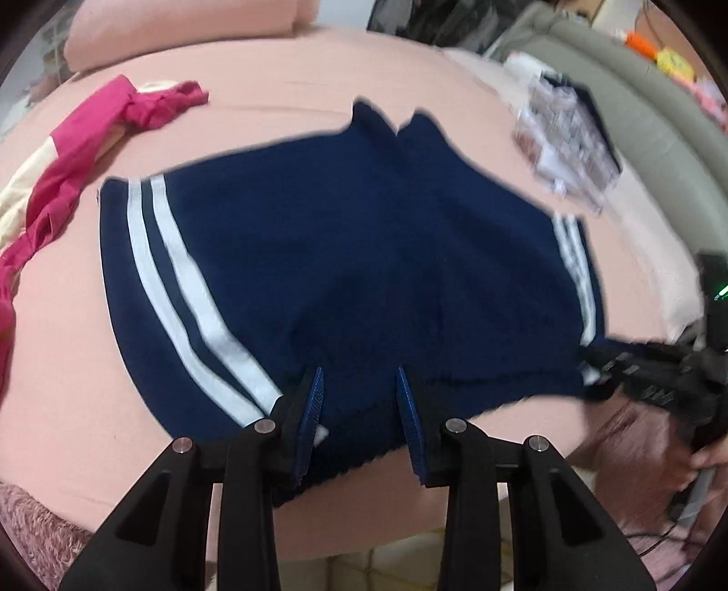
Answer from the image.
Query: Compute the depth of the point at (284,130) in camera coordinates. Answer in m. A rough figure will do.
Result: 0.22 m.
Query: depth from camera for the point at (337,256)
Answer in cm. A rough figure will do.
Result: 16 cm.
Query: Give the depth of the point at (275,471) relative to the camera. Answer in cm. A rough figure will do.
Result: 6 cm.
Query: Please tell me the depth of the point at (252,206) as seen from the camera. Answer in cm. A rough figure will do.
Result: 16 cm.
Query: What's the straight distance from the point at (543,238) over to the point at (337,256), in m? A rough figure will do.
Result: 0.21 m.
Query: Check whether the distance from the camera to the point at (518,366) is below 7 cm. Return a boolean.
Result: False
